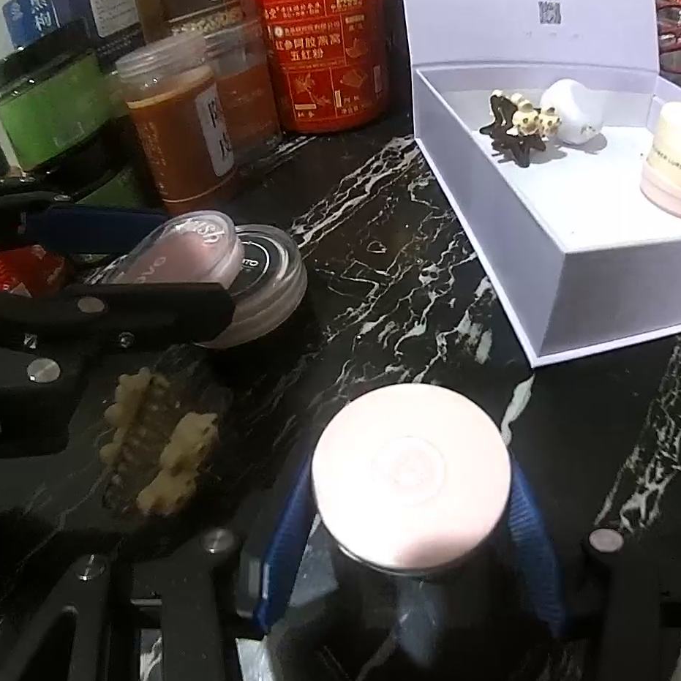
Prompt: Which is more close to camera, the red canister or the pink cap at <411, 468>?
Response: the pink cap

Prompt: Width of the pink cap at <411, 468> please. [millimeters]
Response: 48 mm

